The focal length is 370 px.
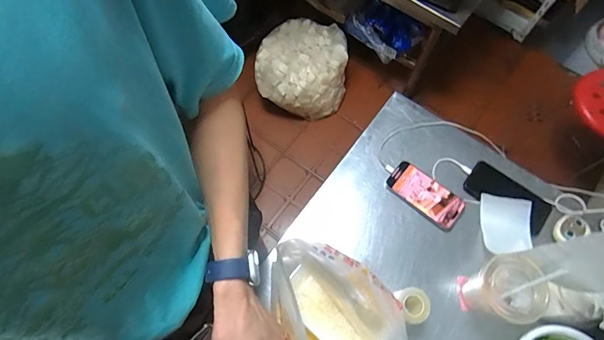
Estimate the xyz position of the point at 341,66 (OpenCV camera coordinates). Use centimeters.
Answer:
(15.7, -41.3, 150.3)

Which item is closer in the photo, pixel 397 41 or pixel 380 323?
pixel 380 323

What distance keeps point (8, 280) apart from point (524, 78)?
1.98 metres

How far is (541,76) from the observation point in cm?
170.5

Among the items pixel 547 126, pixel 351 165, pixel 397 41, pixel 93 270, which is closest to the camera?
pixel 93 270

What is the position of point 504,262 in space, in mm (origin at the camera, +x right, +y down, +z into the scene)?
(306, 140, 567)

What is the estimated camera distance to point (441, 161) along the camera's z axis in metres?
0.75

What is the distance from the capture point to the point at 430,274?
2.213ft

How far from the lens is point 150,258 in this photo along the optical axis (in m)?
0.37

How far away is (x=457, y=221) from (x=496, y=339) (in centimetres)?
20.3

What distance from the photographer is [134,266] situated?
0.36 metres

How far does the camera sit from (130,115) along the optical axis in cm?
28.4

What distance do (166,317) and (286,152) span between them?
3.856ft

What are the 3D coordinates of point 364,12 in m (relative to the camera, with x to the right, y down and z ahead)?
(0.250, -0.632, 1.503)

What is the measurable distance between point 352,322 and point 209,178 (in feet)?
0.99

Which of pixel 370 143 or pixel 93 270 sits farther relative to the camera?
pixel 370 143

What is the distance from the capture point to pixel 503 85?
5.703 ft

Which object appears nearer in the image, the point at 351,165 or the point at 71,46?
the point at 71,46

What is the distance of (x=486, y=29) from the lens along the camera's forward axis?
1765 millimetres

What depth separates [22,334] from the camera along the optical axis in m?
0.30

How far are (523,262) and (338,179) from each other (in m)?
0.34

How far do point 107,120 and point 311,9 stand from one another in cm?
150.4

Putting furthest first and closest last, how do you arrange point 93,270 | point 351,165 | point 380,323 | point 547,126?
1. point 547,126
2. point 351,165
3. point 380,323
4. point 93,270
